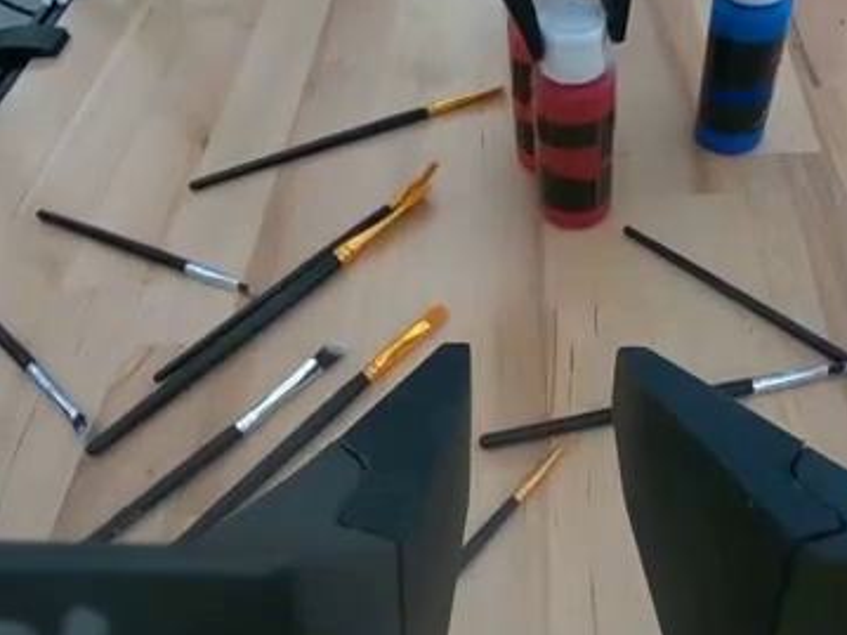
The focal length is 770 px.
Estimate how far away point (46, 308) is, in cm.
35.4
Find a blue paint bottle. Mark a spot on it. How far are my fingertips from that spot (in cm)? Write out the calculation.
Where the fingertips would meet: at (556, 425), depth ≈ 10.9 cm
Blue paint bottle: at (749, 41), depth ≈ 32.6 cm
Forward = object depth - fingertip depth = 32.6 - 10.9 = 21.7 cm
Right of the fingertips ≈ 10.4 cm
Down from the fingertips ≈ -12.7 cm
Distance = √(forward² + right² + down²) = √(21.7² + 10.4² + (-12.7)²) = 27.2 cm
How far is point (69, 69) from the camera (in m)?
0.483
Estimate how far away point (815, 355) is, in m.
0.297
